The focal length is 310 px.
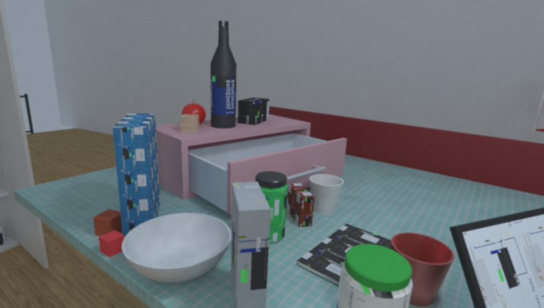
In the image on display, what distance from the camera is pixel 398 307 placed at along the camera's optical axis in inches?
14.16

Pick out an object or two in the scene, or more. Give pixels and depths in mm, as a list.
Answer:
- block (108, 222): 612 mm
- box (253, 110): 996 mm
- jar (374, 278): 355 mm
- bottle (223, 82): 895 mm

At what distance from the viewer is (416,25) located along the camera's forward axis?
2.359 metres

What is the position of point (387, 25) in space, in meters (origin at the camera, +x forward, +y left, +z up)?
(2.445, -0.900, 1.000)

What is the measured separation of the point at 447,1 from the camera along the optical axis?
7.357ft

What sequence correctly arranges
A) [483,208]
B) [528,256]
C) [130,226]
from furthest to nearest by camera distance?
1. [483,208]
2. [130,226]
3. [528,256]

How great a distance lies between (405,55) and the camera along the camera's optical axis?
2437 millimetres

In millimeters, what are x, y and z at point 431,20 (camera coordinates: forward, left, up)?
(2310, -1177, 988)

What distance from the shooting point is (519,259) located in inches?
15.76

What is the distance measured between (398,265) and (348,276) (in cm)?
6.2

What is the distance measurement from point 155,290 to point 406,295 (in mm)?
362

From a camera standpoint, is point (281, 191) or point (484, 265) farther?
point (281, 191)

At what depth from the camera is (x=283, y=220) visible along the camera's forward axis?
63.2cm

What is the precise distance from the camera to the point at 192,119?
33.41 inches

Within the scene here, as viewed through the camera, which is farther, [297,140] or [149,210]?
[297,140]

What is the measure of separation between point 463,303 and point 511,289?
13.2 centimetres

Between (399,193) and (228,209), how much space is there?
0.521 meters

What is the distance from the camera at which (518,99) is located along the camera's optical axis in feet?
7.187
